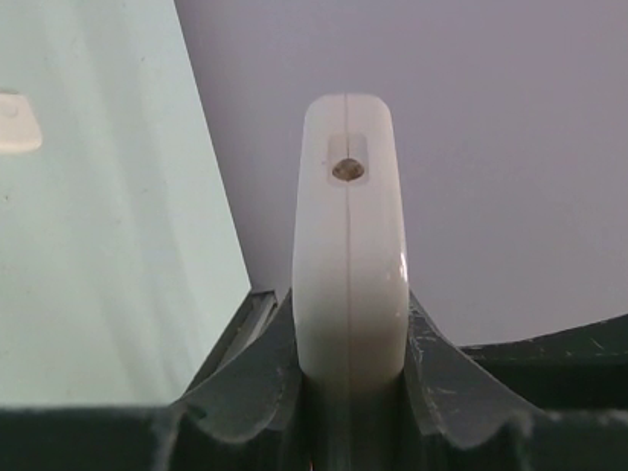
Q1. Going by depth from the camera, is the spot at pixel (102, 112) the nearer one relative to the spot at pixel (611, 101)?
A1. yes

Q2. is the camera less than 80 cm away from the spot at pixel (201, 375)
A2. yes

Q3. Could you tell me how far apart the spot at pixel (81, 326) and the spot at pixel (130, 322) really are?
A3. 6.5 cm

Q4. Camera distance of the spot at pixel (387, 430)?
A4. 10.1 cm

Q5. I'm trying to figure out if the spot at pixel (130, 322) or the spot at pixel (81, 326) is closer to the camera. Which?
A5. the spot at pixel (81, 326)

